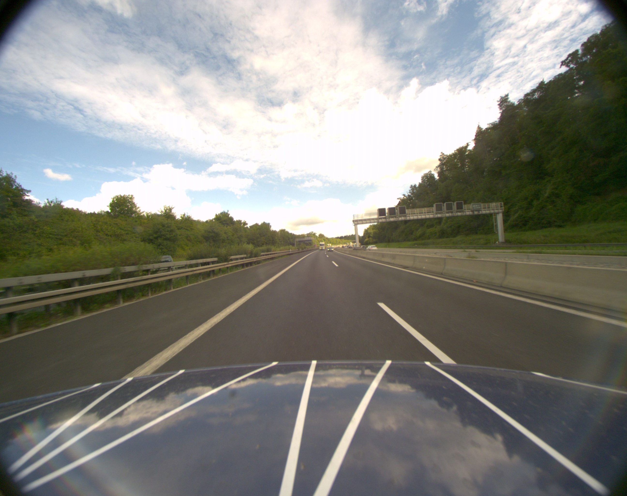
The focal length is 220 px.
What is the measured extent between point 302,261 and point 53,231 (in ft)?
101

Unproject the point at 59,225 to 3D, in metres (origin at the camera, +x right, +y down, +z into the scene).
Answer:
(-32.67, -3.17, 28.24)

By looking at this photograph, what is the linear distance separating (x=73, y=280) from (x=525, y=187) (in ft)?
259

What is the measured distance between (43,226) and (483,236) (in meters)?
74.3

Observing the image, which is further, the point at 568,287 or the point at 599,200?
the point at 599,200

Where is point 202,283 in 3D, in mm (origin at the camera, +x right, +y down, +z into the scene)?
(-6196, 1822, 12099)

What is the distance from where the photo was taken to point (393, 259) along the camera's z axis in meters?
18.3

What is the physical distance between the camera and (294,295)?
25.4 ft

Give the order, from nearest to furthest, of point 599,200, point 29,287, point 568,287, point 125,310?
point 29,287, point 568,287, point 125,310, point 599,200

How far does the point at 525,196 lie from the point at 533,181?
10074mm

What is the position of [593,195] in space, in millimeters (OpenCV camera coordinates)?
(50791, -9969, 40147)

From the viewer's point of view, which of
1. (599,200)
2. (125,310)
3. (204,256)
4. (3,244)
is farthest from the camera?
(599,200)

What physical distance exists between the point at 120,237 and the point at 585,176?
8163 centimetres

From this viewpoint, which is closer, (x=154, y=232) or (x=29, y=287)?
(x=29, y=287)

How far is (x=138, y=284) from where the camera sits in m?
8.00

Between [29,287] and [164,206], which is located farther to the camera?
[164,206]

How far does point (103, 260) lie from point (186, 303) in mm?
2974

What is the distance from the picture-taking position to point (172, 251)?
137 feet

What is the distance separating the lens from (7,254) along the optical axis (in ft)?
72.4

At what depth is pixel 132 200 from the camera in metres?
42.2

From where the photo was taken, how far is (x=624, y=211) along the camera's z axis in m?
32.5

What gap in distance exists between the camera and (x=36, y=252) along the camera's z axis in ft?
80.2

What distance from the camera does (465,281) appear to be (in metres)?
9.16
